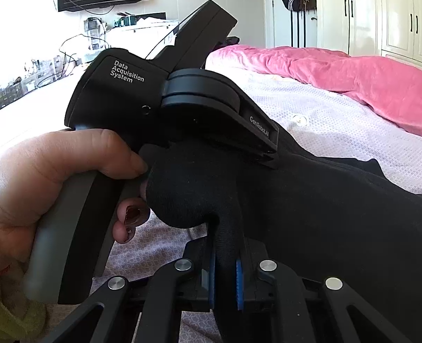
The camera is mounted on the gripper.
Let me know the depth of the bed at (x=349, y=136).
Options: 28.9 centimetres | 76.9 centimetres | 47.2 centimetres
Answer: 28.9 centimetres
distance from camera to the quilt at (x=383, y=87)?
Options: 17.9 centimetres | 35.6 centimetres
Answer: 35.6 centimetres
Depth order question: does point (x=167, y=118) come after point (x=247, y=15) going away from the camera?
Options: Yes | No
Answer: No
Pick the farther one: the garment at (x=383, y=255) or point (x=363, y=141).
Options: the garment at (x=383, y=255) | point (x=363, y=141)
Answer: point (x=363, y=141)
